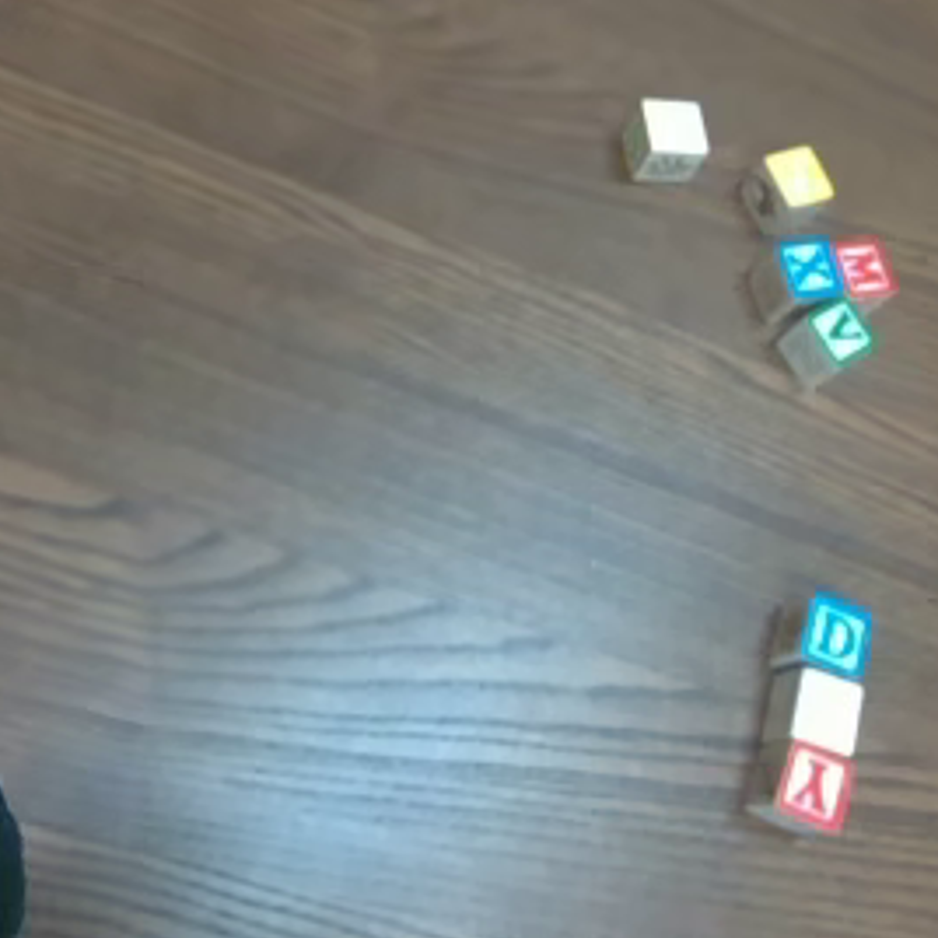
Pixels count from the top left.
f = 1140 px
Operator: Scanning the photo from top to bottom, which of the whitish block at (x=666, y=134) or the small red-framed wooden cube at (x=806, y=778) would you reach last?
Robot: the small red-framed wooden cube
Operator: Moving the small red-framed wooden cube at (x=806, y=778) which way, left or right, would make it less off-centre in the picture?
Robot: left
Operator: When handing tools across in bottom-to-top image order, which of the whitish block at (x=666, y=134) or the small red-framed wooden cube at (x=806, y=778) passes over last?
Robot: the whitish block
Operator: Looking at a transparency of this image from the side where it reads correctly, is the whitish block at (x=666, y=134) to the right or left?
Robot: right
